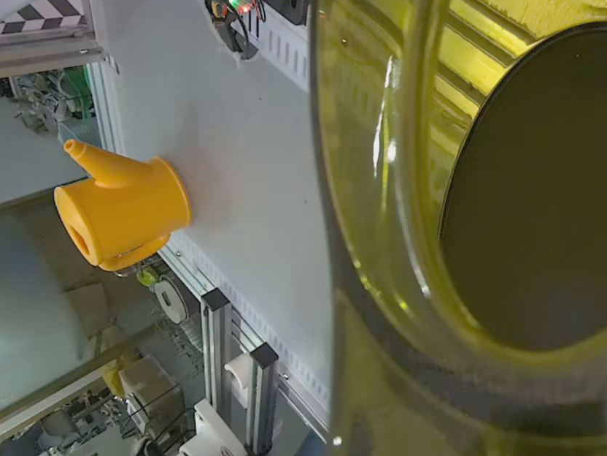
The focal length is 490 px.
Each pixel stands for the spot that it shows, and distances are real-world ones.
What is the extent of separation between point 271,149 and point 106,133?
384 mm

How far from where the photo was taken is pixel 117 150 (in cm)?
75.0

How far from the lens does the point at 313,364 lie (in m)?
0.563

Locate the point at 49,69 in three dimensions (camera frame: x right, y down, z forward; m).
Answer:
(-0.284, -0.173, 0.650)

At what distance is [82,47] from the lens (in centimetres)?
65.1

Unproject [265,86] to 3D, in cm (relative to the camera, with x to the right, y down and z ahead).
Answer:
(-2.6, -11.2, 43.4)

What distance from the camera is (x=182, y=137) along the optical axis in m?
0.584

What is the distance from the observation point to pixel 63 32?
647 mm

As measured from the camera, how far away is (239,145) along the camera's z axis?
502mm

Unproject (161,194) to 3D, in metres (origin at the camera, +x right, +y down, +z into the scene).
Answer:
(-0.154, -0.036, 0.614)

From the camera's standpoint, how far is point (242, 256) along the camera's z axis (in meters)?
0.586

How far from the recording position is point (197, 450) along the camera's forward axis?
0.812m

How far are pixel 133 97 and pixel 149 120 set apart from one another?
34 mm

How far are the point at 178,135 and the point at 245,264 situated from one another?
0.155m

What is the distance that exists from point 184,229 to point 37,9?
0.903ft

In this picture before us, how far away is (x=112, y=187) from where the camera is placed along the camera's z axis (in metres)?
0.595
